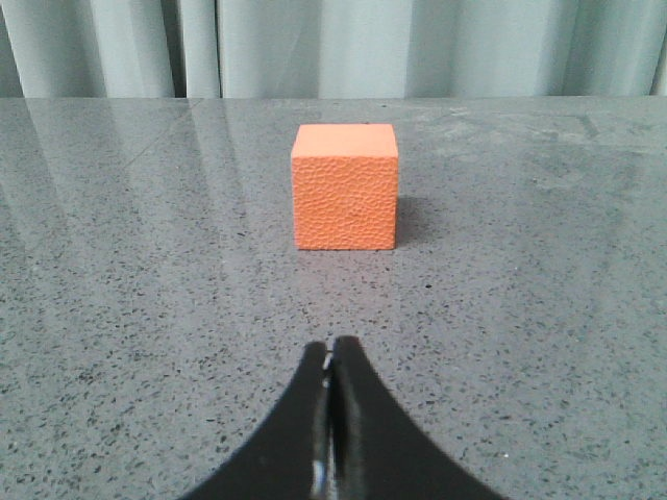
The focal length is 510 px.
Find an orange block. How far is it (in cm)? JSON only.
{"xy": [344, 164], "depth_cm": 28.5}
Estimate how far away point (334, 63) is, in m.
0.634
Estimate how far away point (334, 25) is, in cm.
61.3
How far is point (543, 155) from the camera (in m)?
0.452
